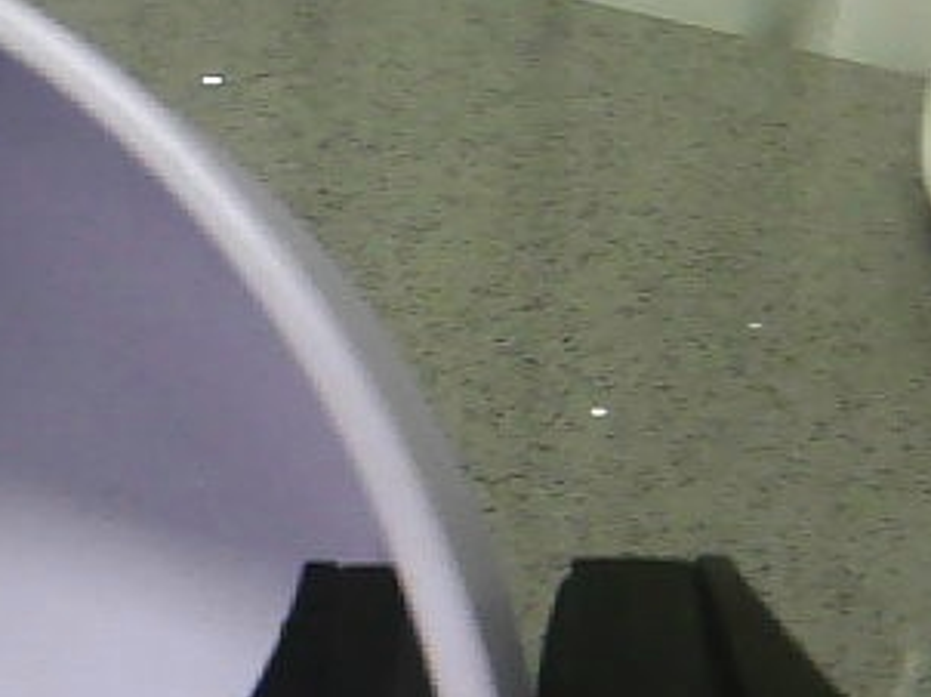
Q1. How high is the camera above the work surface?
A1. 13 inches

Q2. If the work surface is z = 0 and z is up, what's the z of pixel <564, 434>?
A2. 0 inches

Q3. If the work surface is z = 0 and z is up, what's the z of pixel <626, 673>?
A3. 10 inches

